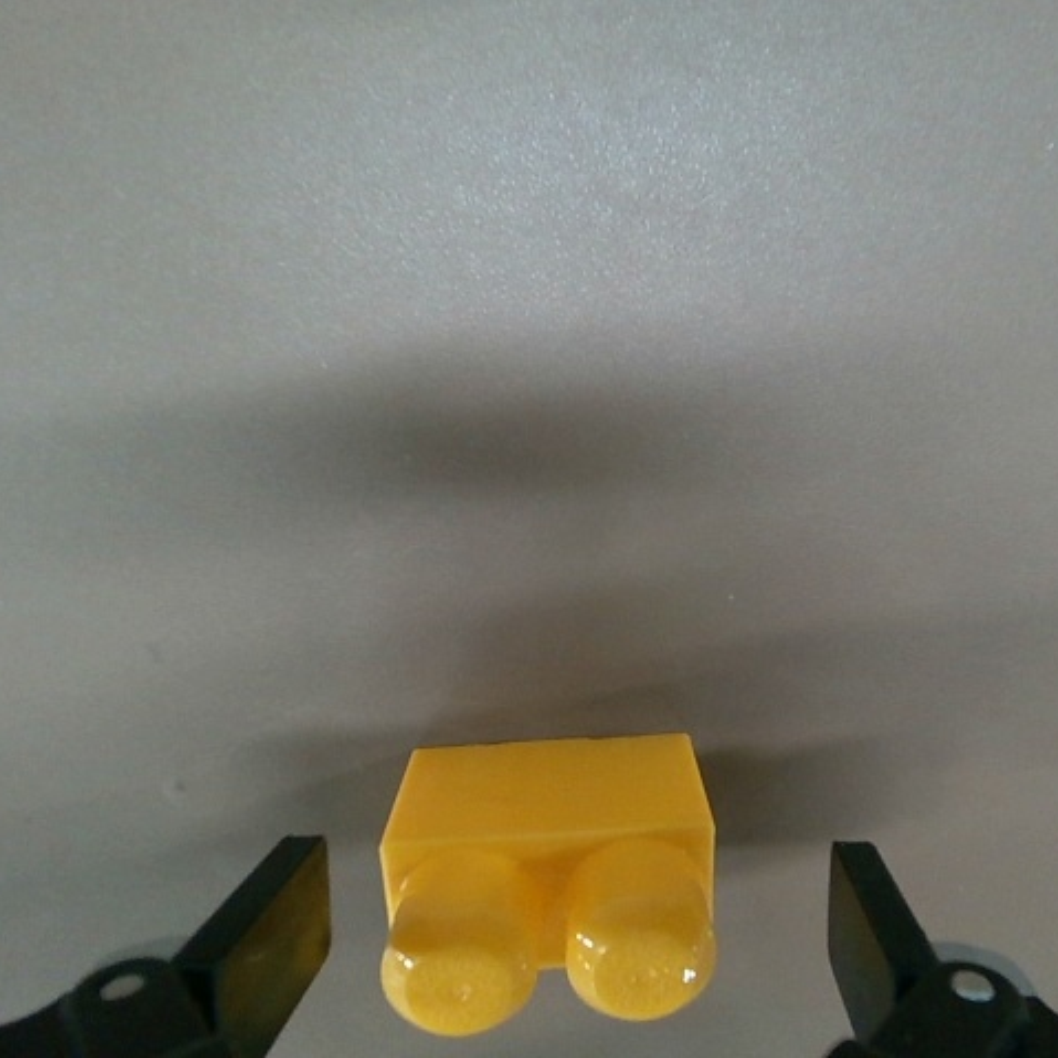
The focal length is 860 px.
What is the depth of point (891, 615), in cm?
19.6
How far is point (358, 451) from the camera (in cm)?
17.6
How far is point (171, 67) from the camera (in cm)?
15.5
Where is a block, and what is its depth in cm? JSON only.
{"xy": [533, 858], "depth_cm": 17.0}
